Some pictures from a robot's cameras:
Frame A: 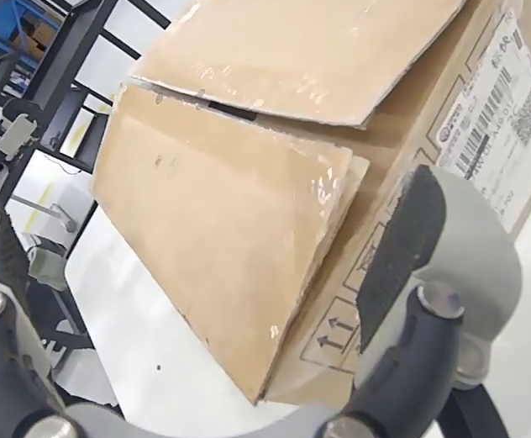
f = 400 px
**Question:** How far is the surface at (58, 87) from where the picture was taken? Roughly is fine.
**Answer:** 76 centimetres

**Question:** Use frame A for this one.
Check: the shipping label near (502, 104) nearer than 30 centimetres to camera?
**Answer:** yep

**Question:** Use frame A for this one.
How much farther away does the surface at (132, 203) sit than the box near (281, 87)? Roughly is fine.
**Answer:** 10 centimetres

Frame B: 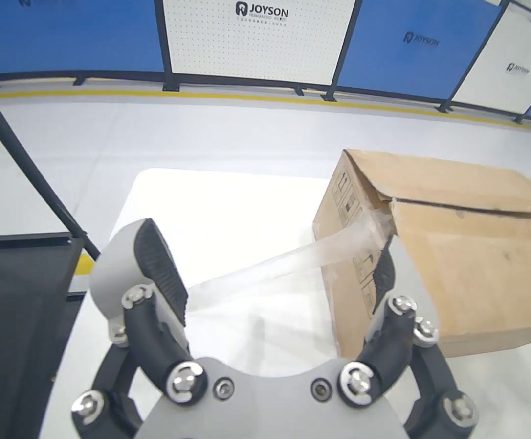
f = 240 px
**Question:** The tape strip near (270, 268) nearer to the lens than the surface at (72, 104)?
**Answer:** yep

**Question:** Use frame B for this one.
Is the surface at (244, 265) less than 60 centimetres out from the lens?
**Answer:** yep

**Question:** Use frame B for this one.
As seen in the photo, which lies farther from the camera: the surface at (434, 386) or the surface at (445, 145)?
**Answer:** the surface at (445, 145)

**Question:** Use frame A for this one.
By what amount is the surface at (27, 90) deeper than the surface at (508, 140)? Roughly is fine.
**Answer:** 68 centimetres

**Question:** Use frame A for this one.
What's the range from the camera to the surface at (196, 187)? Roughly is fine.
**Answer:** 27 centimetres

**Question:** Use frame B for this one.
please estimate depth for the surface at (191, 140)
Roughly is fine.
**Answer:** 164 centimetres

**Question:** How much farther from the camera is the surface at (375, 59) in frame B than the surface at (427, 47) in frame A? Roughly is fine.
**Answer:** 187 centimetres

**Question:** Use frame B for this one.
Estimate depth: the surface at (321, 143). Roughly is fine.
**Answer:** 177 centimetres

